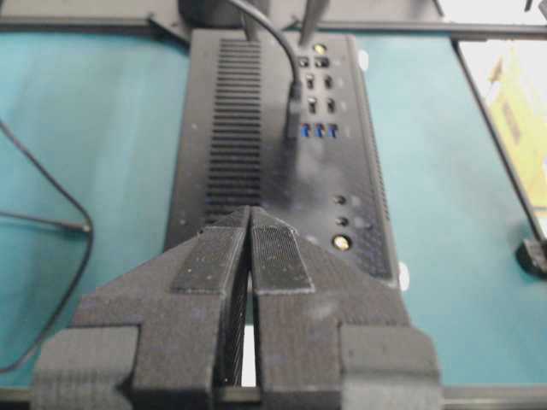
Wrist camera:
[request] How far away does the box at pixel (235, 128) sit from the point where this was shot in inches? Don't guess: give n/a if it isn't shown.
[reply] 13.3 in.
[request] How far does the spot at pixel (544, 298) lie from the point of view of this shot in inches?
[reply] 19.8 in.
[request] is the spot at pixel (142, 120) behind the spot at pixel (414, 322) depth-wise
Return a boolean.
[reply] True
